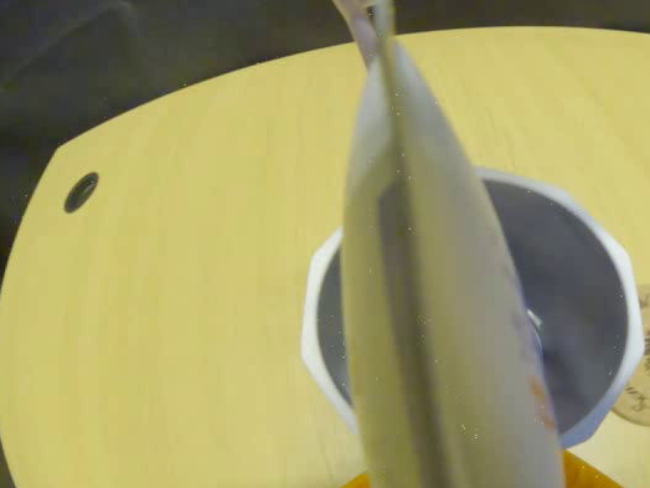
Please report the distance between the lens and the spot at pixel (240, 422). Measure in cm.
About 23.2 centimetres
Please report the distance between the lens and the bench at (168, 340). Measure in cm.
About 27.9 centimetres
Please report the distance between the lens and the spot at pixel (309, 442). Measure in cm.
About 21.4 centimetres
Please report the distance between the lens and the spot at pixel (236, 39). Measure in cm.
About 43.5 centimetres
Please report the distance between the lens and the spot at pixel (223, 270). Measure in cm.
About 29.3 centimetres
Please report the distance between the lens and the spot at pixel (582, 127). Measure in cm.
About 27.8 centimetres
